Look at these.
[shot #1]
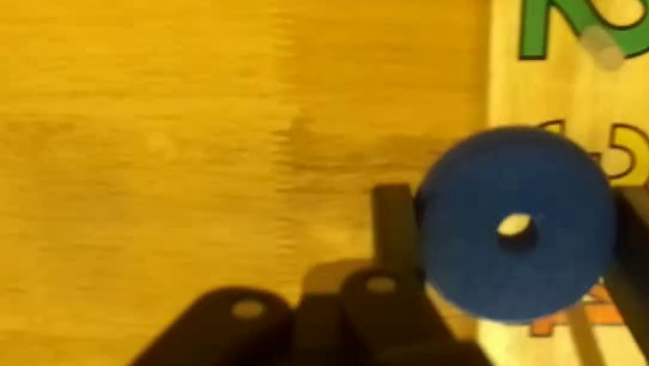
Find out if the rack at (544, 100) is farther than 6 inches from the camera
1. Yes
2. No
1
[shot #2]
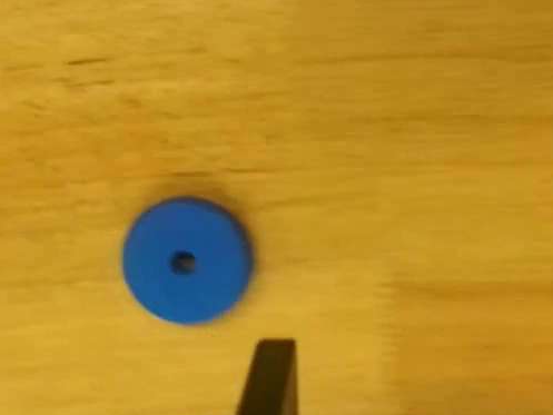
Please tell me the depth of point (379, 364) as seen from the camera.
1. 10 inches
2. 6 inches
1
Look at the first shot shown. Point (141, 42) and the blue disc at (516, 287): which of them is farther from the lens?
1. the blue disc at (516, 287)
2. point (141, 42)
2
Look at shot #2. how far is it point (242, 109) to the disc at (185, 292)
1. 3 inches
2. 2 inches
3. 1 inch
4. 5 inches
2
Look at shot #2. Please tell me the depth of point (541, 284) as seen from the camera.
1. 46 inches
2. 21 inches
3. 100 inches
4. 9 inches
4
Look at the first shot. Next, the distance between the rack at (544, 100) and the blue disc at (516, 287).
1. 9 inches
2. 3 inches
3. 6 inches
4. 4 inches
4
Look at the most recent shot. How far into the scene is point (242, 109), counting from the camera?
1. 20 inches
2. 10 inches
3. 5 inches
2
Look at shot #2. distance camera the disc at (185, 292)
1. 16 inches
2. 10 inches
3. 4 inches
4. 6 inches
2
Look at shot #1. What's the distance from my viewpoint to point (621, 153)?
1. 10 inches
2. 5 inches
1
